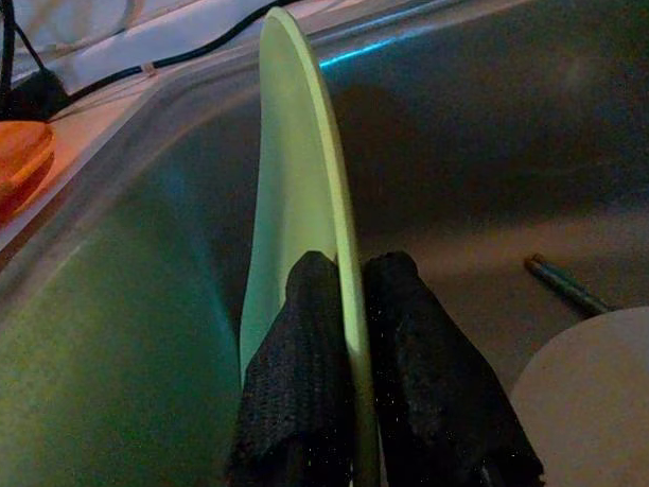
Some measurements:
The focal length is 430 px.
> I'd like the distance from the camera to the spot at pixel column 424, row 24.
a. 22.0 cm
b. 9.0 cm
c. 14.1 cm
a
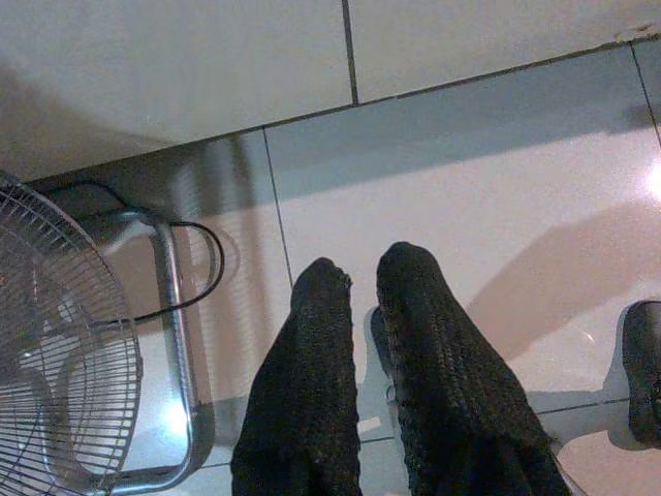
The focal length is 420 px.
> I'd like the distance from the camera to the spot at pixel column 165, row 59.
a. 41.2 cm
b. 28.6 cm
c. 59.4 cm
a
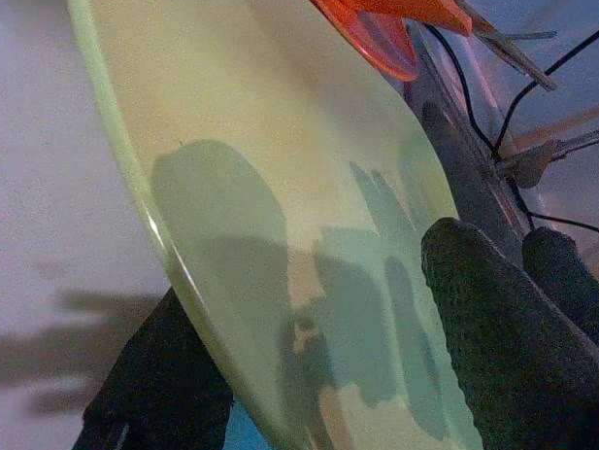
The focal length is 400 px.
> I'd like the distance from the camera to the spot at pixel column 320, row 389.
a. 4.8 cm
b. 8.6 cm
b
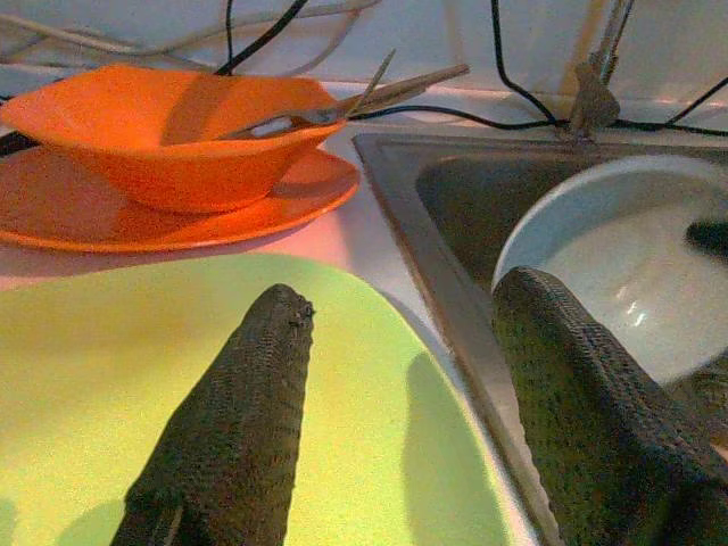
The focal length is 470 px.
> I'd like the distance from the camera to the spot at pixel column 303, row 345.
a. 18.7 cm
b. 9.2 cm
b
